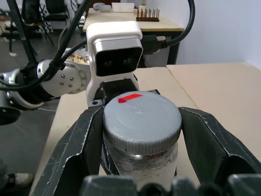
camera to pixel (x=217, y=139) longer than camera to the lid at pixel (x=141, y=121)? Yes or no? No
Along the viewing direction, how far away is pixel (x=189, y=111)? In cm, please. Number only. 8.9
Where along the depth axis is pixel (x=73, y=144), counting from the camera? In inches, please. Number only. 2.5
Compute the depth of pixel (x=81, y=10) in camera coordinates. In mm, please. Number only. 146
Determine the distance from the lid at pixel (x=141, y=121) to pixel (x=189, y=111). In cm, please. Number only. 2.7
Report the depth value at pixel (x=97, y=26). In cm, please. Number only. 12.9
